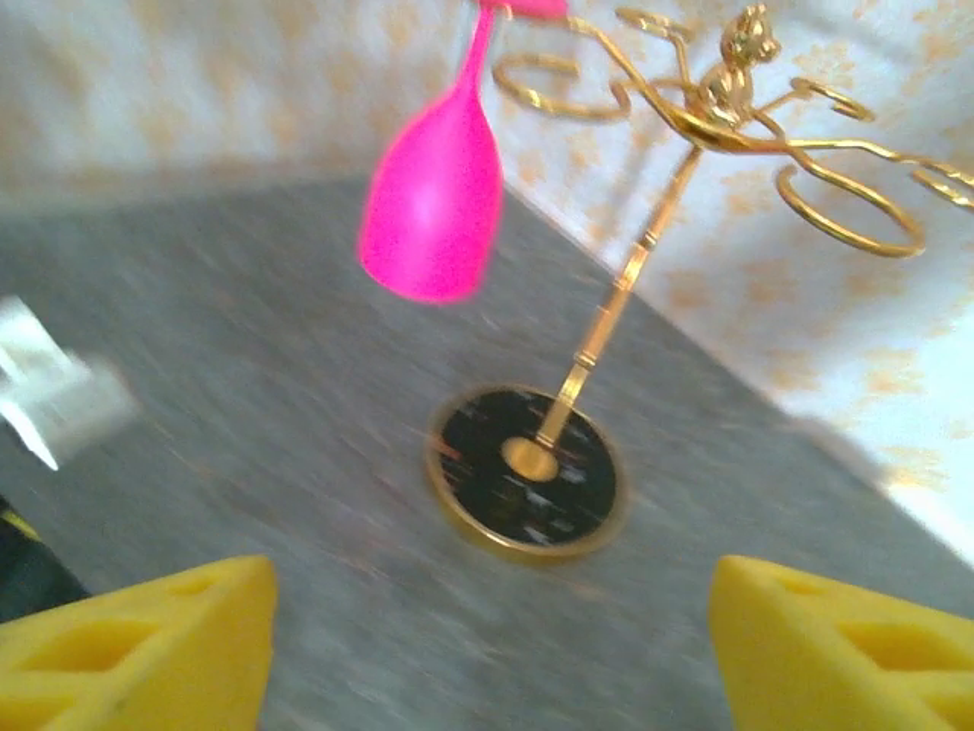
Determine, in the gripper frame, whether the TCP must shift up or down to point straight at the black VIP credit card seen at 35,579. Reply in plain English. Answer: For pointing at the black VIP credit card seen at 35,579, the required vertical shift in gripper coordinates is down.
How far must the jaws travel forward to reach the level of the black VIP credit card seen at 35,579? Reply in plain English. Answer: Along where the gripper points, the separation between its tips and the black VIP credit card seen at 35,579 is 79 millimeters.
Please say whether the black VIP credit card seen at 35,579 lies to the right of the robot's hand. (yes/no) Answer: No.
